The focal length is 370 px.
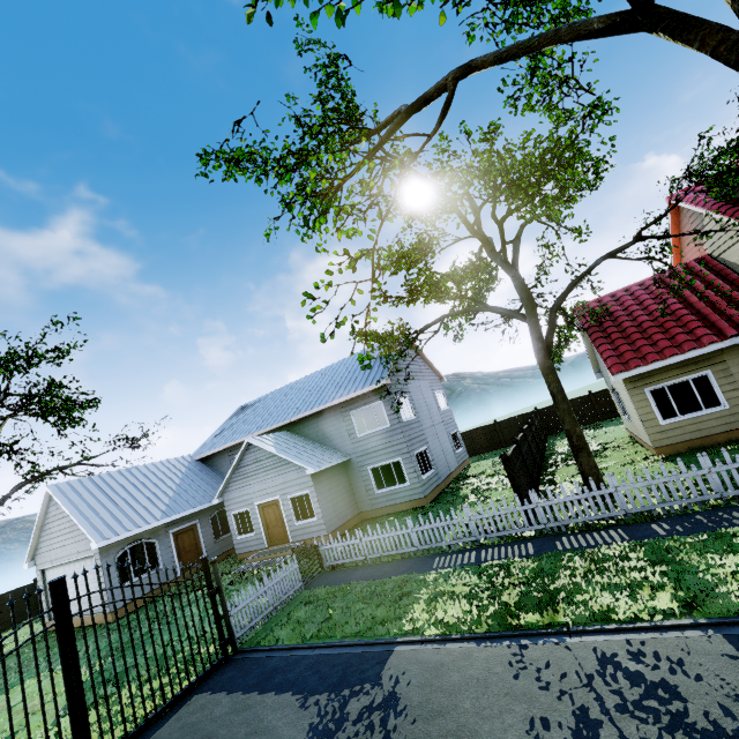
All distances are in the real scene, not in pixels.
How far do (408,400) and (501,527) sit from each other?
1048 centimetres

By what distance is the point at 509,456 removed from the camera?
1149cm

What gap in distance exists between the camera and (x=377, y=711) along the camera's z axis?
5965 mm

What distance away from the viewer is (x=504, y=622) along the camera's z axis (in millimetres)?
6965

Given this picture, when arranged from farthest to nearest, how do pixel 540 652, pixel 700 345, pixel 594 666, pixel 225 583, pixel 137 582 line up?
pixel 137 582 > pixel 225 583 > pixel 700 345 > pixel 540 652 > pixel 594 666

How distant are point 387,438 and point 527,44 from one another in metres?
15.3

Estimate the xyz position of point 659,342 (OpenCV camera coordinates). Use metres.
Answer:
(10.57, -0.99, 13.45)

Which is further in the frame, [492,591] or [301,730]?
[492,591]

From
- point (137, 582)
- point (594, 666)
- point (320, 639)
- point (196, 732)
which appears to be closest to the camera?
point (594, 666)

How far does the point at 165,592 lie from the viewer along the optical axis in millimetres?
17516

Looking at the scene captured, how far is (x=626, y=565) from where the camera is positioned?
747cm

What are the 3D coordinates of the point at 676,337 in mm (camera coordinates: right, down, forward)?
(10980, -1137, 13234)

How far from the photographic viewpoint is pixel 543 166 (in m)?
11.0

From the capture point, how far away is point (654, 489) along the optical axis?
9.26m

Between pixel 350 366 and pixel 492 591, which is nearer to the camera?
pixel 492 591

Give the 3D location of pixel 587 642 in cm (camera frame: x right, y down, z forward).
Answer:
(353, 442, 598)

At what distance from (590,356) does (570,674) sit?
16686mm

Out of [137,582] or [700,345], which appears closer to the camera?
[700,345]

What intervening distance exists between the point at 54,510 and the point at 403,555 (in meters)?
17.4

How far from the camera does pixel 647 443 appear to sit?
47.7ft

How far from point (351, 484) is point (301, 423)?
4.48m

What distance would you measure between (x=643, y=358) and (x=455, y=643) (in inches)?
469

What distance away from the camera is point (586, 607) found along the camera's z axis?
670 centimetres
